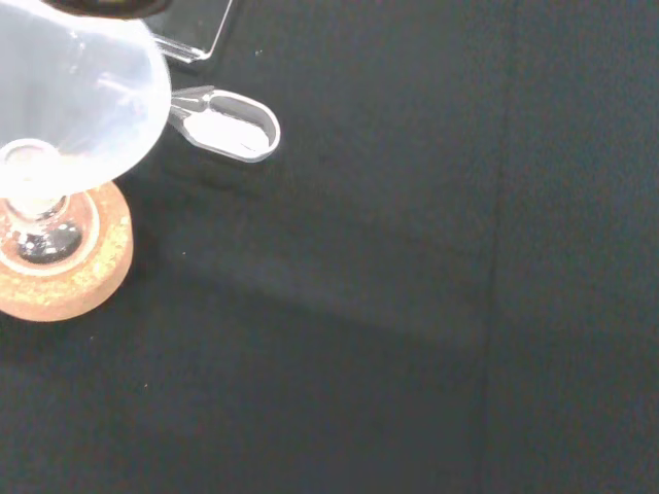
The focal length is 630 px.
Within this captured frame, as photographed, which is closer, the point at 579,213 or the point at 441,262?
the point at 441,262

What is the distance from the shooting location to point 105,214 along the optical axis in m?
0.314

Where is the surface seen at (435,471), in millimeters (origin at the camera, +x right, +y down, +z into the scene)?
(55, 120, 340)

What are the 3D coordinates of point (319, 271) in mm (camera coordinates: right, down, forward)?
(-7, 14, 365)

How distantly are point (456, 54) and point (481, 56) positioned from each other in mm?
19

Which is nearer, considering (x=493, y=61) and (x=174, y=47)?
(x=174, y=47)

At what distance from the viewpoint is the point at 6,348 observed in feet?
1.009

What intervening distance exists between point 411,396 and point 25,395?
0.197m

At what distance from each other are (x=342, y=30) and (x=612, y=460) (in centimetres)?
32.1

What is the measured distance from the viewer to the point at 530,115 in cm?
44.9

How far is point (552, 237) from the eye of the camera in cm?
41.6

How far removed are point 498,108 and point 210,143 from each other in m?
0.205

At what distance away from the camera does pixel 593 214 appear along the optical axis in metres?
0.431

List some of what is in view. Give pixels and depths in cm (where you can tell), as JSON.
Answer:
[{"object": "big funnel", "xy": [73, 87]}, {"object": "weighing funnel", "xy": [228, 125], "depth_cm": 37.9}]

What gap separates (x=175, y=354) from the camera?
0.327m

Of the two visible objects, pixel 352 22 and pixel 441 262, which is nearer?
pixel 441 262

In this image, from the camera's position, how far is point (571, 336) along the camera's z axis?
1.287 ft

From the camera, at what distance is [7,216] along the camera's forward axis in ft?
0.947
